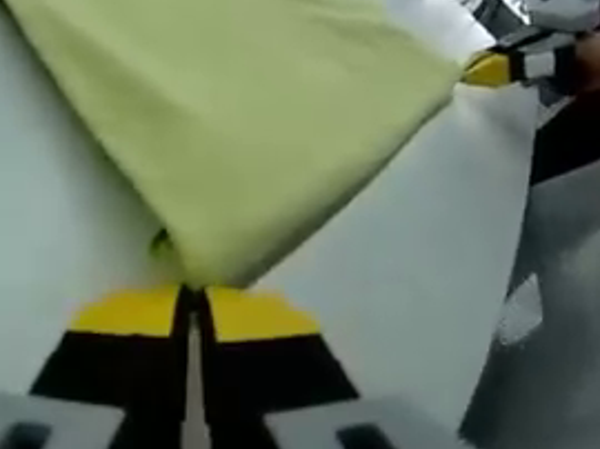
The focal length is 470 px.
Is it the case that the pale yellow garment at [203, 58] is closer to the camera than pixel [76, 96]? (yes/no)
No.
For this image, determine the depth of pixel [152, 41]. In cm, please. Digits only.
17.9
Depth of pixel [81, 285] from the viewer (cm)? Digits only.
11.9
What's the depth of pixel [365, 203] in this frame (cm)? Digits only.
22.6
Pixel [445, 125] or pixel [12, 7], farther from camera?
pixel [445, 125]
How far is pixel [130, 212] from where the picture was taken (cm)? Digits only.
14.2
